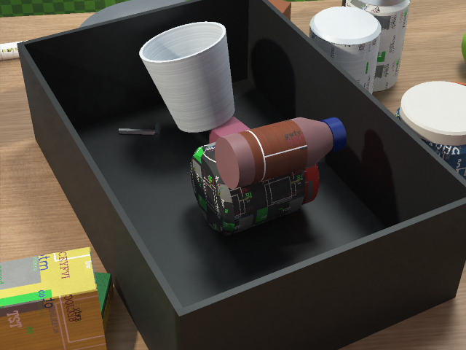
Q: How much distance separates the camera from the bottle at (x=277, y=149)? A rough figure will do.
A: About 681 mm.
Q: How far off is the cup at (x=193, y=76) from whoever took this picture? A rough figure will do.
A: Estimated at 793 mm.
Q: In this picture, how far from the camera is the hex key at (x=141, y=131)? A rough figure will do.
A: It's about 877 mm away.
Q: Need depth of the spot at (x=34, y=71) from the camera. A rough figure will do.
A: That's 764 mm.
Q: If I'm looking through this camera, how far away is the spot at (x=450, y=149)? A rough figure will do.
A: Depth: 698 mm.
